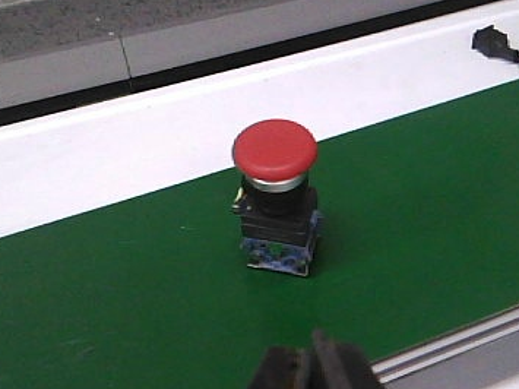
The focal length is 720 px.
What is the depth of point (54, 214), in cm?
48.7
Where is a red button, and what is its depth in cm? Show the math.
Position in the image: (274, 151)
Opposite edges: (233, 151), (316, 151)
Size in the image = 316 − 233 = 83 px
True size ≈ 3.6 cm
Distance from the camera = focal length × true size / size in the image = 720 × 3.6 / 83 = 31.2 cm
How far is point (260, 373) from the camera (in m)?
0.107
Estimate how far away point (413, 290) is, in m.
0.351
